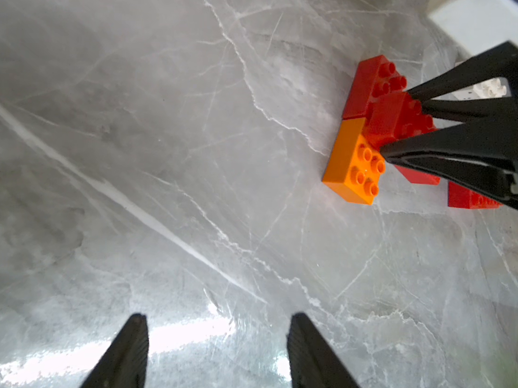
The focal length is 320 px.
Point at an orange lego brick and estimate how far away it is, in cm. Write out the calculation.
Position in the image: (355, 169)
Opposite edges: (332, 151), (384, 169)
Size in pixels = √((384 - 332)² + (169 - 151)²) = 55 px
Physical size ≈ 3.9 cm
Distance from the camera = focal length × physical size / size in pixels = 320 × 3.9 / 55 = 22.7 cm
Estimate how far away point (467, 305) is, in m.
0.328
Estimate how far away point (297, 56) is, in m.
0.213
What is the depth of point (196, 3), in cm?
17.5
